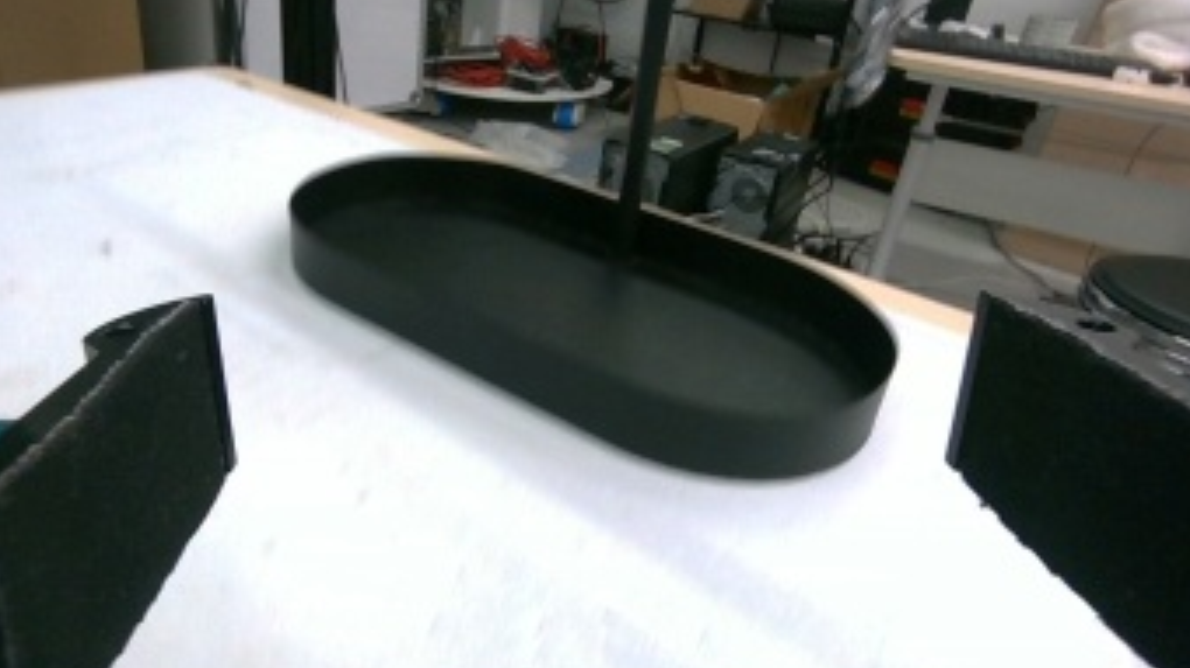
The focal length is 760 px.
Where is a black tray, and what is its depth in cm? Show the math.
Location: (673, 337)
Endpoints: (291, 210), (877, 411)
Size in pixels = sqrt((877 - 291)^2 + (411 - 210)^2) = 620 px
Real size: about 28.3 cm
Distance from the camera = focal length * real size / size in pixels = 760 * 28.3 / 620 = 34.7 cm
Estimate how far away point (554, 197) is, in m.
0.440
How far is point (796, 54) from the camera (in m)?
2.936
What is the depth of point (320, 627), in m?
0.199
